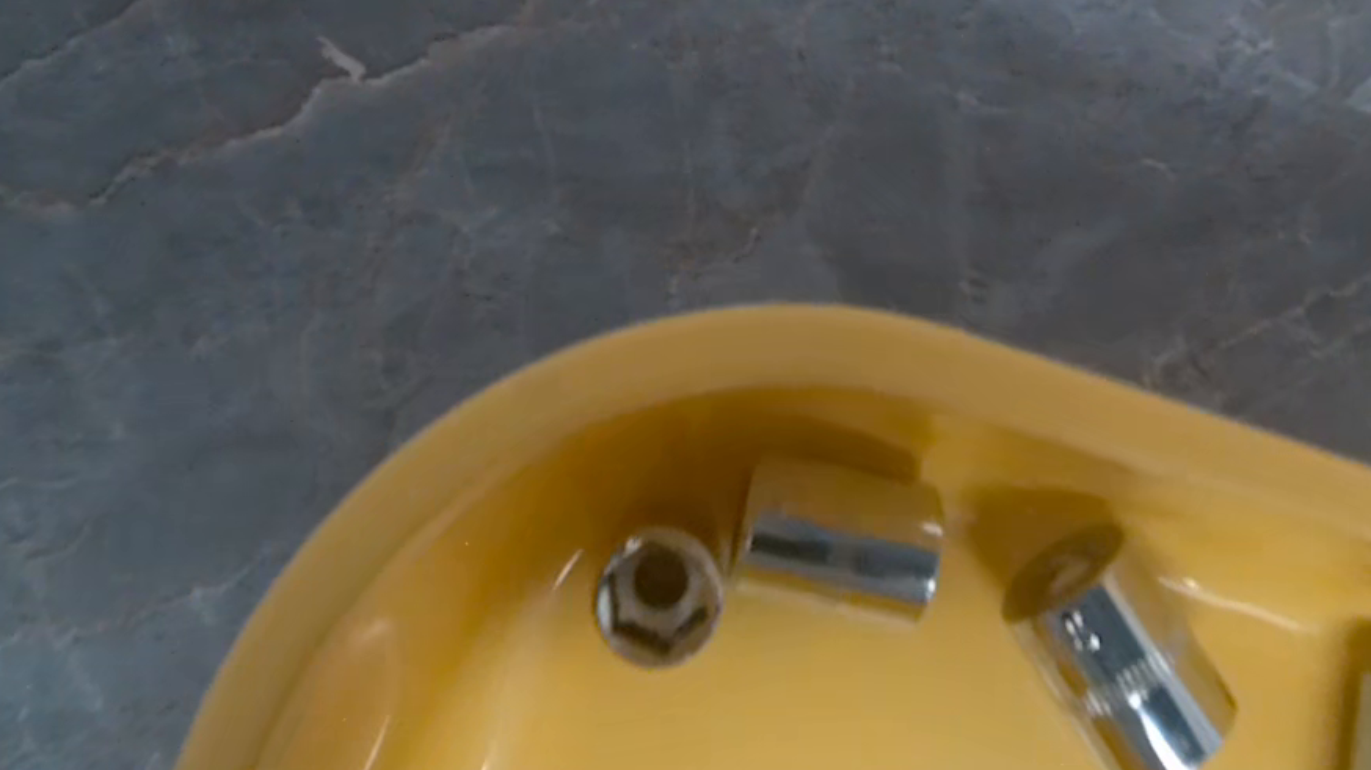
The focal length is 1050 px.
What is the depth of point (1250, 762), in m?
0.148
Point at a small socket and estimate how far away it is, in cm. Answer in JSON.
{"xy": [659, 599], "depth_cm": 12.6}
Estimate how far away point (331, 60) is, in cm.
14.8
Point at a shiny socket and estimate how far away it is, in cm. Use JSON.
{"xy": [1098, 620], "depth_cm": 13.1}
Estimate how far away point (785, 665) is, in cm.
14.3
